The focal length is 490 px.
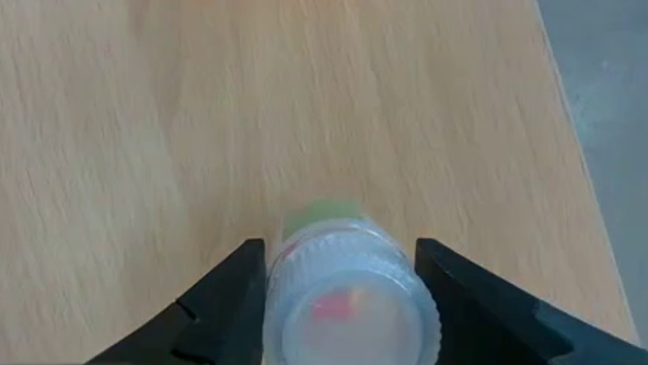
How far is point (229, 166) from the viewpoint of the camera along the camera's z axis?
0.466 feet

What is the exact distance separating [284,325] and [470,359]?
0.101 ft

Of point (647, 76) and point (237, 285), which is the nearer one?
point (237, 285)

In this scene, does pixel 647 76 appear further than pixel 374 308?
Yes

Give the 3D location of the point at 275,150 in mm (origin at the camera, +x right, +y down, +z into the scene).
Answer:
(-14, -9, 143)

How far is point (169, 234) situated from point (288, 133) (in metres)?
0.04

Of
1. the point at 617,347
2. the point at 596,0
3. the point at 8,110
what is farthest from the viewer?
the point at 596,0

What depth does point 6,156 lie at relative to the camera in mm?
138

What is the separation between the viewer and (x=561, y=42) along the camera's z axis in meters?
0.91

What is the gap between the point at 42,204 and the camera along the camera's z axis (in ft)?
0.46

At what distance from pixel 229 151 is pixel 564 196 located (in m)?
0.10

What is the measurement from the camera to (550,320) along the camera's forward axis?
7.0 centimetres

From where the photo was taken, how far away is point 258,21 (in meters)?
0.14

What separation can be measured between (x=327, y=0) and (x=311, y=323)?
3.89 inches

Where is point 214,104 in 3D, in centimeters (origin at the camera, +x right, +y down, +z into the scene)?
(-3.2, -2.3, 14.2)

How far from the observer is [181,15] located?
0.14m

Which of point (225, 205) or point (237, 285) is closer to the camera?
point (237, 285)

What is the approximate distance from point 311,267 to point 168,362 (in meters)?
0.03

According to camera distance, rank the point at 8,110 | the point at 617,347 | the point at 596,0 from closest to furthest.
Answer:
1. the point at 617,347
2. the point at 8,110
3. the point at 596,0

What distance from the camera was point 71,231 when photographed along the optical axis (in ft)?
0.46

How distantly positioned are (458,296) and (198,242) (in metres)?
0.08

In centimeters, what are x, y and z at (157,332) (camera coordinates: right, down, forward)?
(-2.2, 2.0, 6.4)

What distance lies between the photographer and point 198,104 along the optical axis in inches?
5.56
